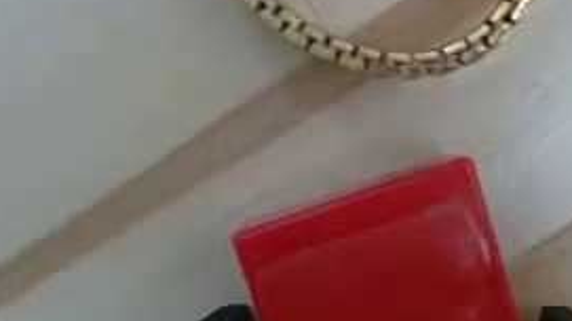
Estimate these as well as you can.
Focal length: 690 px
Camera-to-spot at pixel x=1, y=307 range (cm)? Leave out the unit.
10.7

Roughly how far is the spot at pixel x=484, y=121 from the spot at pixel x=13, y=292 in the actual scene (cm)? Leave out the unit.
7.7

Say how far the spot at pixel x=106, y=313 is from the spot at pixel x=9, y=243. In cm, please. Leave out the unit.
1.8

